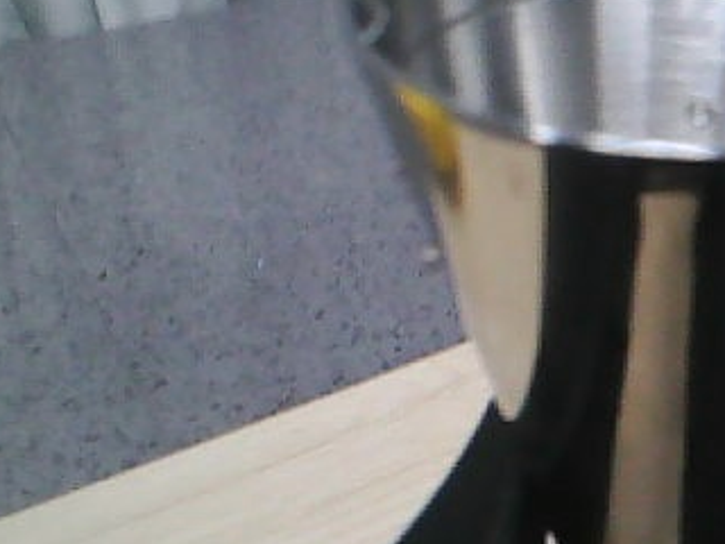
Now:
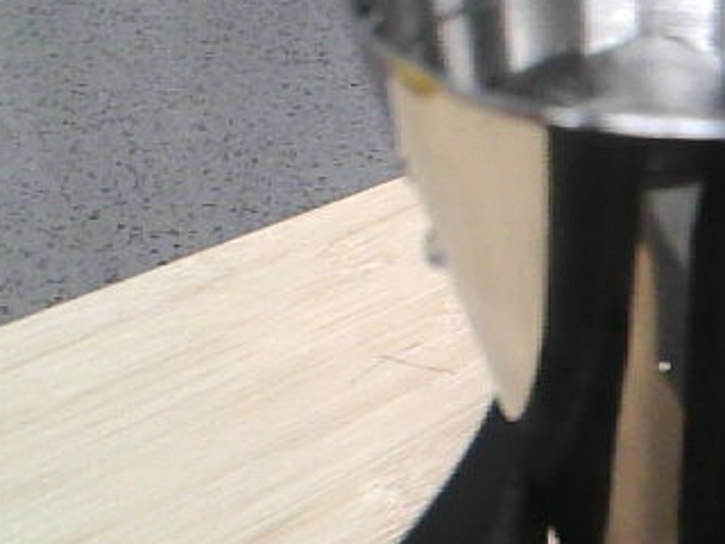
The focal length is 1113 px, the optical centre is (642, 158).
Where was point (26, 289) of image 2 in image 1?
[260, 385]
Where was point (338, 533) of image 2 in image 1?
out of view
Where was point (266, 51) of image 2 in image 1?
hidden
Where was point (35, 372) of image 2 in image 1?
[282, 476]
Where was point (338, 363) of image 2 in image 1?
hidden
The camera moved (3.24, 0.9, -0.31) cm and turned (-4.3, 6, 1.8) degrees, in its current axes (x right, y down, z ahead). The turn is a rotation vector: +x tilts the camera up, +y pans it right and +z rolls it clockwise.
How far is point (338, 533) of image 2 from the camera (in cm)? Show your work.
In image 1: out of view, so can't triangulate
Depth by eye ≈ 24.4 cm
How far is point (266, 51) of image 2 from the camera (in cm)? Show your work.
In image 1: hidden, so can't triangulate
Depth by eye ≈ 45.2 cm
